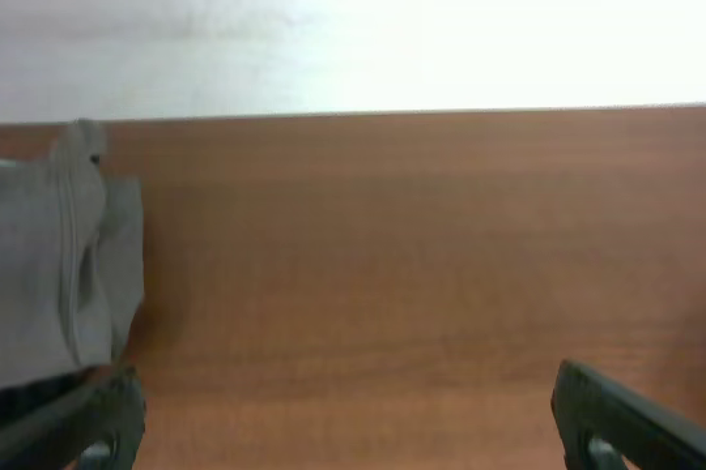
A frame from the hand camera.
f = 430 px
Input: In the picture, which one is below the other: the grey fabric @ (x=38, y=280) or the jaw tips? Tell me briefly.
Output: The jaw tips appear below the grey fabric @ (x=38, y=280) in the picture.
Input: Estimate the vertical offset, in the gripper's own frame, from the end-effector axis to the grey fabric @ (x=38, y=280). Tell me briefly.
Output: Go 94 millimeters down.
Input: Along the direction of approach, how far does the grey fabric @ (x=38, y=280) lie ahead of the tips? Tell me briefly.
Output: About 193 millimeters, forward only.
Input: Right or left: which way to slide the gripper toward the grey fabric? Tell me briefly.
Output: For the grey fabric, it's left.
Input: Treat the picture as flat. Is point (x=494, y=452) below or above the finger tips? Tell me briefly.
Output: Point (x=494, y=452) appears below the finger tips in the picture.
